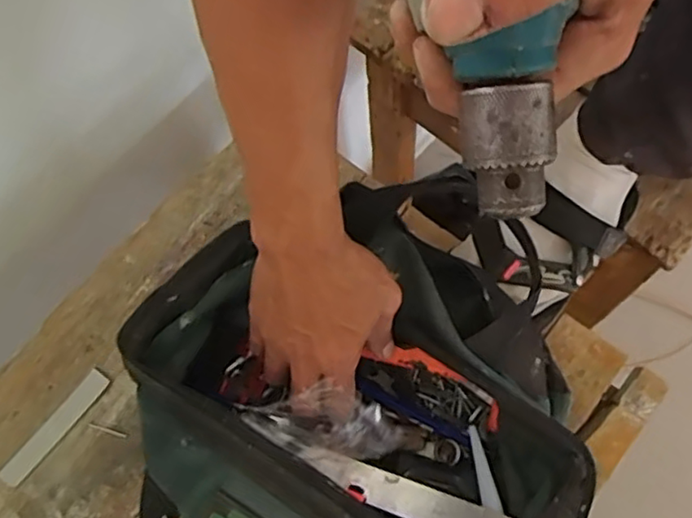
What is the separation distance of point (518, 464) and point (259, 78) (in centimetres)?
32.5

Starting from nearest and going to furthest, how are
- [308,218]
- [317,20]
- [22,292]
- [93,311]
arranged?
[317,20], [308,218], [93,311], [22,292]

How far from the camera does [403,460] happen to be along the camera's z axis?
0.47 m

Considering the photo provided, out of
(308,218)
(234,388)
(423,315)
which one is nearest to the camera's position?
(308,218)

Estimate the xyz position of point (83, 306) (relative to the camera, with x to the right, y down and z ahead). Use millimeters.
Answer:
(-236, 43, 581)

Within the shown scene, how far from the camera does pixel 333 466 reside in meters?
0.47

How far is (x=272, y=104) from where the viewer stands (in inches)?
12.59

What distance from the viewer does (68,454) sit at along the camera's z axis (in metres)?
0.53

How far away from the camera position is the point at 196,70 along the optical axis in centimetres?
68.6

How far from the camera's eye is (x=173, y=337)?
0.47 metres

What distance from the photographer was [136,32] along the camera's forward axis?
22.97 inches

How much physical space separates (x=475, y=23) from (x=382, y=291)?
0.25 m

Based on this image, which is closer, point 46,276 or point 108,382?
point 108,382

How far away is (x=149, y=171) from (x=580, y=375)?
503 millimetres

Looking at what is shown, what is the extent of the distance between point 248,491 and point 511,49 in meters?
0.33

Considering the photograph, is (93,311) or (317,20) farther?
(93,311)

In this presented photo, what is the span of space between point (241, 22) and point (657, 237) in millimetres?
476

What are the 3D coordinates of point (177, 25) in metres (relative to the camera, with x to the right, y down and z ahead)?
(-0.162, -0.226, 0.623)

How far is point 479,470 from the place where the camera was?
1.490 ft

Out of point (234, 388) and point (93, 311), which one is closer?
point (234, 388)

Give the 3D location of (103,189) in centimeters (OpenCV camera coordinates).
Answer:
(-25.3, -7.3, 67.7)

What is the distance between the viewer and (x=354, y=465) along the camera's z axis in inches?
18.32

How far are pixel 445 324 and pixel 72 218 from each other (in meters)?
0.42
